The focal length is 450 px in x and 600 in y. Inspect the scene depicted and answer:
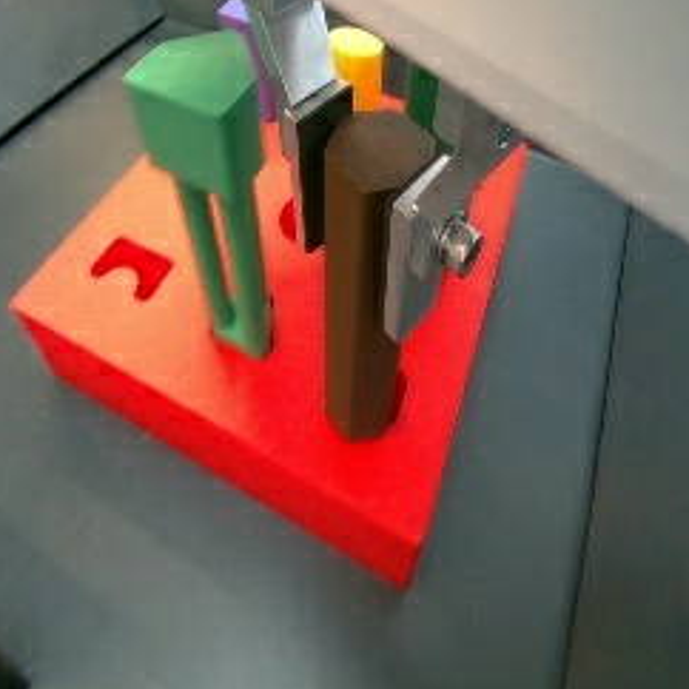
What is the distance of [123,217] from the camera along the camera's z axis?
0.264m

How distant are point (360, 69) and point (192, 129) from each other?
0.150 meters

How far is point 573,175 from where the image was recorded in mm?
371

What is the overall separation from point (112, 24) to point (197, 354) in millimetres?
381

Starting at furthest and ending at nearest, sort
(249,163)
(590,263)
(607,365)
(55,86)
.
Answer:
1. (55,86)
2. (590,263)
3. (607,365)
4. (249,163)

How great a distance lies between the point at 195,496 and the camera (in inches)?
9.26

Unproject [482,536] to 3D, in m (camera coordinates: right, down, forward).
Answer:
(0.071, 0.074, 0.227)

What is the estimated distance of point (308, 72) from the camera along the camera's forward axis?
13.7cm

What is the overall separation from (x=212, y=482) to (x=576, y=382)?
0.724 ft

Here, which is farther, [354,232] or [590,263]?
[590,263]

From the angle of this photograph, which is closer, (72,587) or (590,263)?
(72,587)

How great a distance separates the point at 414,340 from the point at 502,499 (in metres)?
0.082

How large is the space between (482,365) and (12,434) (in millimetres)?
280

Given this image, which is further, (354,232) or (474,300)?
(474,300)

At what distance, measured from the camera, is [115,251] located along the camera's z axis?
25.7 centimetres

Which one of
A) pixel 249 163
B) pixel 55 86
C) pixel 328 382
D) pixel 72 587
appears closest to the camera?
pixel 249 163

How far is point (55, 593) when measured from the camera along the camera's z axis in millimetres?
211

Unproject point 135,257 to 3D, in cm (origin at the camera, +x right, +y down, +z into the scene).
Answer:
(-12.3, -3.8, 26.0)

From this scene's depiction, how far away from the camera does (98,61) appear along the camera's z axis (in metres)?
0.439

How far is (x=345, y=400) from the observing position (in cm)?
18.0

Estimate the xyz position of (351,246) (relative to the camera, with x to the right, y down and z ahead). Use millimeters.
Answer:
(2, -23, 137)

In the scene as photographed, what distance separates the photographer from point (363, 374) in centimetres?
17.1

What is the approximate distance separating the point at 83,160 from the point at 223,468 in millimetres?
268
